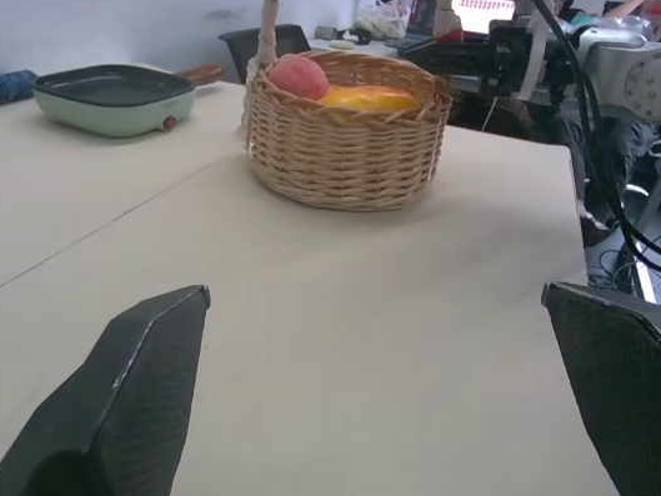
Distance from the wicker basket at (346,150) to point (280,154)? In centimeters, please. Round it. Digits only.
7
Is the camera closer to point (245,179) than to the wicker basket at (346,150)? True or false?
False
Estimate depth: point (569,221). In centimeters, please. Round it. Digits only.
52
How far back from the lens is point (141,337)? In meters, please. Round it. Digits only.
0.07
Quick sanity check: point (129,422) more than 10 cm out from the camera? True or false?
False
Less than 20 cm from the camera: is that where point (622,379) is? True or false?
True
